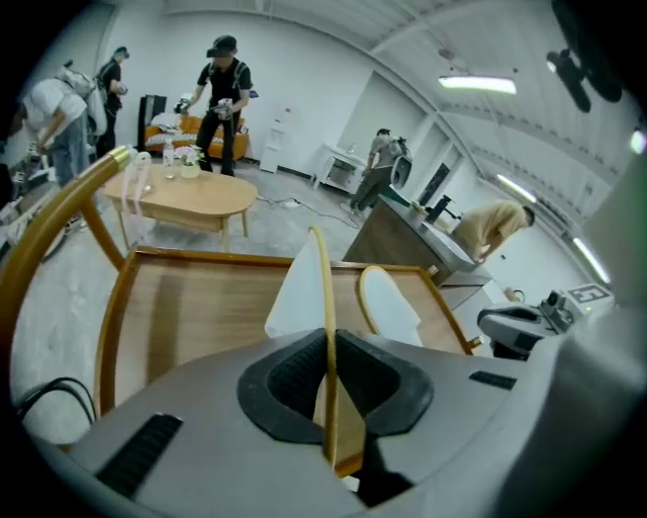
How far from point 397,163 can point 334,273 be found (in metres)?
2.099

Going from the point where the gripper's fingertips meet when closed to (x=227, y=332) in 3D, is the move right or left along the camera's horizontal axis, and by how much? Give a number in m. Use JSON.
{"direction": "left", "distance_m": 0.125}

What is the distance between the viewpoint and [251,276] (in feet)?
0.695

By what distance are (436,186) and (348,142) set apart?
9.685 feet

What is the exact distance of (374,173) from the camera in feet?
6.278

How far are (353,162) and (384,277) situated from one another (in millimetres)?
2797

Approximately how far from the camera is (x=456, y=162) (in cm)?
310.5

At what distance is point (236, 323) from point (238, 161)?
123.12 inches

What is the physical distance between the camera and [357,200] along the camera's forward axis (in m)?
2.323

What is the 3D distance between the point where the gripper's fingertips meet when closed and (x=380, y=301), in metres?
0.190

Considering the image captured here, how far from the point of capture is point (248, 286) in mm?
200

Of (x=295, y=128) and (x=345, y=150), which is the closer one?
(x=295, y=128)

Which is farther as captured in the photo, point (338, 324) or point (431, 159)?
point (431, 159)

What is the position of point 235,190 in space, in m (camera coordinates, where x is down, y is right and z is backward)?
(-0.383, -0.523, -0.758)

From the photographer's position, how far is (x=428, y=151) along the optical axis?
2.923m

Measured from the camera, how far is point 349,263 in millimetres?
309

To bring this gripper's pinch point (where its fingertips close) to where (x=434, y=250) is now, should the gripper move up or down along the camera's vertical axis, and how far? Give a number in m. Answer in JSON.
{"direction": "up", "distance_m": 0.076}

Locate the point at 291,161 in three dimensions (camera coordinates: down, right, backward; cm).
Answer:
(-185.0, -67.2, -261.9)

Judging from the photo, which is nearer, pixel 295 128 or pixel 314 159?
pixel 295 128

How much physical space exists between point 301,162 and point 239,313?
317.6 centimetres

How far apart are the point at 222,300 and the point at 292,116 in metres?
3.139

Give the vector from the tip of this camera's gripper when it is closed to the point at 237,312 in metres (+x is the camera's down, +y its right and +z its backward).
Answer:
(0.016, -0.121, -0.062)

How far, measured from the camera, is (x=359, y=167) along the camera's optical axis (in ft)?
8.335

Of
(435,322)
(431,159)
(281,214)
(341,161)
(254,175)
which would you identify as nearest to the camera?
(435,322)

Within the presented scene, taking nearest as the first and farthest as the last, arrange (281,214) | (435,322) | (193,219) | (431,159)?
(435,322), (193,219), (281,214), (431,159)

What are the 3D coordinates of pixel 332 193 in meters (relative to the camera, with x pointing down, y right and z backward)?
(-1.223, 0.103, -2.797)

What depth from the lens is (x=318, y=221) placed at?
6.043 ft
